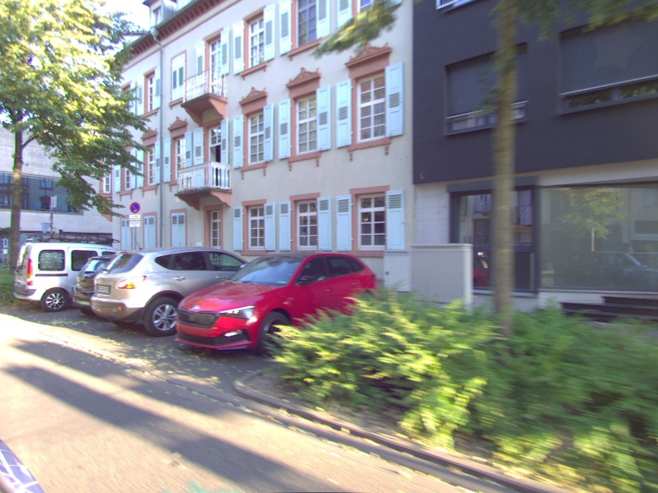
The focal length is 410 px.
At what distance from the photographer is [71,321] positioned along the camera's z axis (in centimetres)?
911

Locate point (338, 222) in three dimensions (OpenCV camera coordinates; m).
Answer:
(0.27, -0.72, 12.35)

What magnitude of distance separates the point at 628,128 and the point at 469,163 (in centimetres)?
305

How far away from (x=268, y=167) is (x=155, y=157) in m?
7.75

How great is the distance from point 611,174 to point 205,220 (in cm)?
1361

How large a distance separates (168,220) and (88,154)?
547 centimetres

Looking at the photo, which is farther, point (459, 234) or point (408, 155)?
point (408, 155)

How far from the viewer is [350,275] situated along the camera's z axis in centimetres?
771

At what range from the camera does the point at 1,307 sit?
11.3 metres

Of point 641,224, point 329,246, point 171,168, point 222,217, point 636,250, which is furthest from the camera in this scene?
point 171,168

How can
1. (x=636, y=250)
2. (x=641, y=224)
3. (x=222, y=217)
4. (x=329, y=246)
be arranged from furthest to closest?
(x=222, y=217)
(x=329, y=246)
(x=641, y=224)
(x=636, y=250)

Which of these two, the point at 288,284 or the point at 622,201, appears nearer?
the point at 288,284

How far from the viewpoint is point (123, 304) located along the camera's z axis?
692 cm

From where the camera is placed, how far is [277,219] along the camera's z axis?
14083 millimetres

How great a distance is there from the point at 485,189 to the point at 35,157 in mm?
34785

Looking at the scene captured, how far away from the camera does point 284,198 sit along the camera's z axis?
13.9m

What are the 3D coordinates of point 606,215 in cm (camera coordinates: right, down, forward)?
(581, -64, 871)

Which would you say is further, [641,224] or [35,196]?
[35,196]

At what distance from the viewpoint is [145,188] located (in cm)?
1972

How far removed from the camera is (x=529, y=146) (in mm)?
8912

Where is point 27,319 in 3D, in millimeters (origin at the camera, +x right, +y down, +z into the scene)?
(-7054, 1649, 9477)

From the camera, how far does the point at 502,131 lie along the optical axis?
4.14 meters

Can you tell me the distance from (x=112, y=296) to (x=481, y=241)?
1063cm
